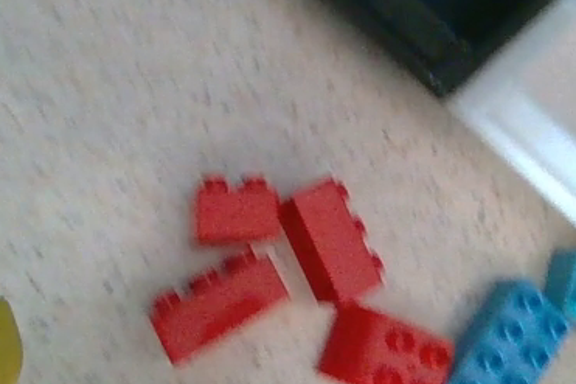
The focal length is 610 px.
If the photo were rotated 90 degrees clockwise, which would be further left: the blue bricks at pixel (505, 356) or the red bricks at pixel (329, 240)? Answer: The blue bricks.
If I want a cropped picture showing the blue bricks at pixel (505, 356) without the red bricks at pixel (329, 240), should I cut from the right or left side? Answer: Left.
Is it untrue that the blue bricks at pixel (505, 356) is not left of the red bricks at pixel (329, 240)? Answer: No.
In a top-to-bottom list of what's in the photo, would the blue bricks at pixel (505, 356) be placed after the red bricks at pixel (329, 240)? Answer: Yes.
